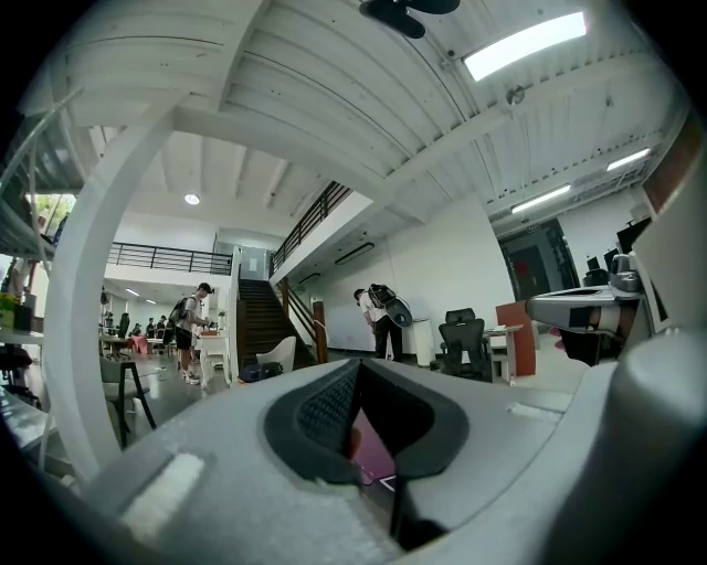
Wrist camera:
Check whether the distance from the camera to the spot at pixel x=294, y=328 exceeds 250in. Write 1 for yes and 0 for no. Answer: 0
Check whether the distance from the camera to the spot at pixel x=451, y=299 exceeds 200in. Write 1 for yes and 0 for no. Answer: 0
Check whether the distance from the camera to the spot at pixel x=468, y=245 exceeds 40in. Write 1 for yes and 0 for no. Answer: 1
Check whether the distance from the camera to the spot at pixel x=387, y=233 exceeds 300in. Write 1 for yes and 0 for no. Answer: 0
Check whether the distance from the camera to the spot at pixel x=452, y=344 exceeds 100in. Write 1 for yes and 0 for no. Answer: 0
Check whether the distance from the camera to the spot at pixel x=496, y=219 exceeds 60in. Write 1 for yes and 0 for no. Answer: 1
